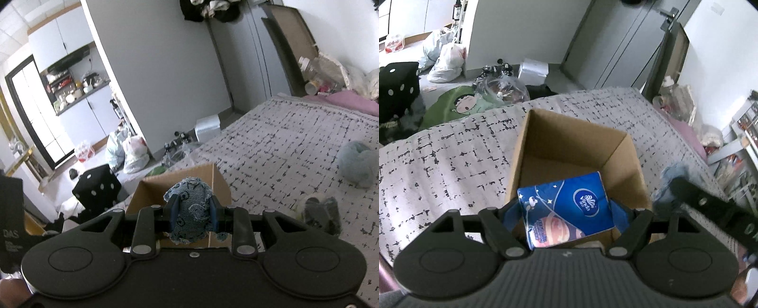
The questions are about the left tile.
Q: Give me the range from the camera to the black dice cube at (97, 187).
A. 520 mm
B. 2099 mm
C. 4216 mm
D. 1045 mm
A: D
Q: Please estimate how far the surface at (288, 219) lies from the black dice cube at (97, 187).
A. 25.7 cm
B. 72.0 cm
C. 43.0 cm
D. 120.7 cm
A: D
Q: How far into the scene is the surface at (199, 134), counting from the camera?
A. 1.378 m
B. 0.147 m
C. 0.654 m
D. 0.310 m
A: A
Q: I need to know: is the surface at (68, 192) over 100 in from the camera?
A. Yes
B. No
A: B
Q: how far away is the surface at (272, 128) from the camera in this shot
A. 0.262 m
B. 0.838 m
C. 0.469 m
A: C
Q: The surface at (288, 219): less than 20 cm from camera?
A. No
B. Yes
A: B
